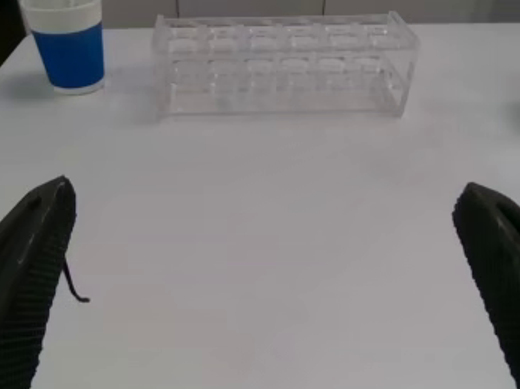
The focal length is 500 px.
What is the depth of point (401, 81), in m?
0.461
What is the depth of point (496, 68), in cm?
55.5
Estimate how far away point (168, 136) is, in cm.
45.8
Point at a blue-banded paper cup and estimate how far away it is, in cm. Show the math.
Location: (64, 14)
Endpoints: (36, 41), (100, 38)
Apparent span = √((100 − 36)² + (41 − 38)²) = 64 px
Real span ≈ 6.3 cm
Distance from the camera = focal length × real span ÷ apparent span = 500 × 6.3 ÷ 64 = 49.2 cm
